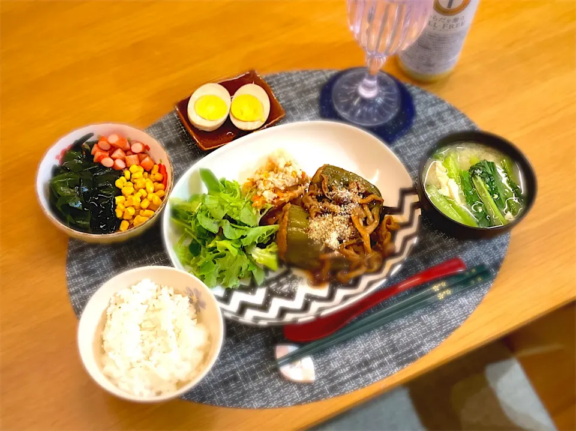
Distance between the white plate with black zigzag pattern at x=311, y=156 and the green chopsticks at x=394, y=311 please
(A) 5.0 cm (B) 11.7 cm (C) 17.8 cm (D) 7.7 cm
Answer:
C
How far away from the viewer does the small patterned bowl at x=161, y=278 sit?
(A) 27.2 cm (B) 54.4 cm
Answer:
B
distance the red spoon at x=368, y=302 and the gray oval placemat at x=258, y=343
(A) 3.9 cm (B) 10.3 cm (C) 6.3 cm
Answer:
B
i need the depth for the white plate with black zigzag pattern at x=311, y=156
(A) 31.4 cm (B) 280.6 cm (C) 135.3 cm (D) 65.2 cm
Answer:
D
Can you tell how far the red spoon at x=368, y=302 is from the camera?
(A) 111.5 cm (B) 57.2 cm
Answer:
B
